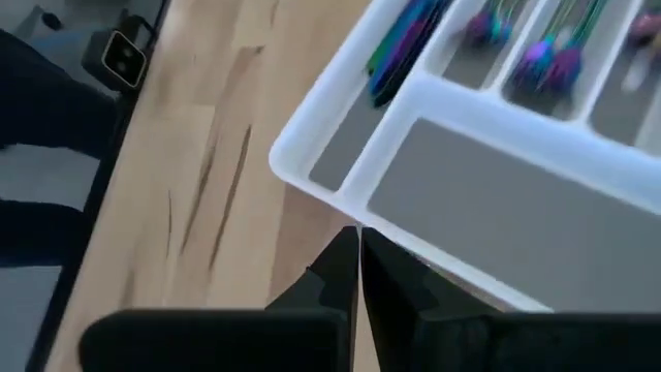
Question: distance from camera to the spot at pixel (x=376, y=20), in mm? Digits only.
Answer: 308

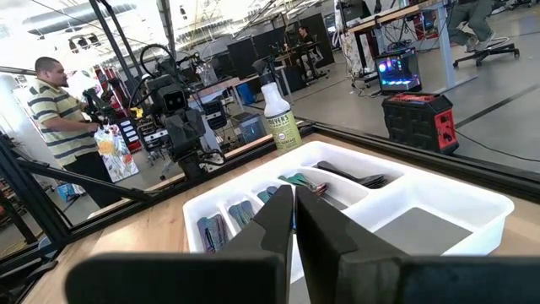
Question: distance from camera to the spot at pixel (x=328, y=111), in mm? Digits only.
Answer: 3754

